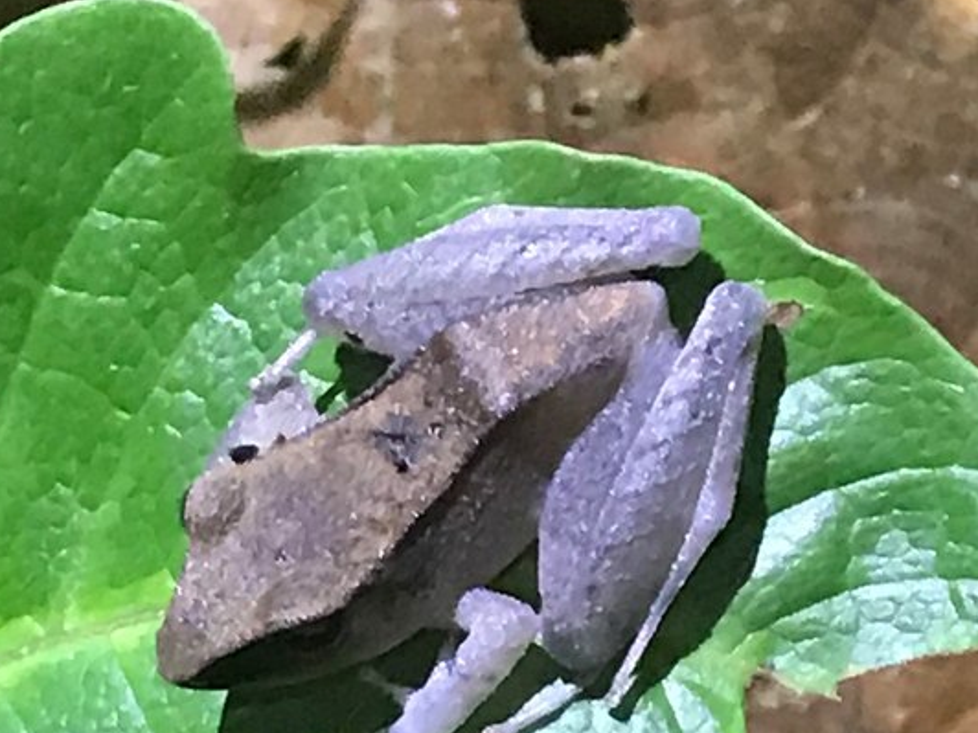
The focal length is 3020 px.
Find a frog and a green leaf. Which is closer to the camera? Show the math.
Frog: at (473, 476), depth ≈ 16.1 cm
Green leaf: at (135, 381), depth ≈ 14.1 cm
Comparison: 14.1 < 16.1
Answer: green leaf
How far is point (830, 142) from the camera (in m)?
0.17
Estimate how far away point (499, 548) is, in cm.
16.6
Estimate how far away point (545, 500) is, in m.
0.16
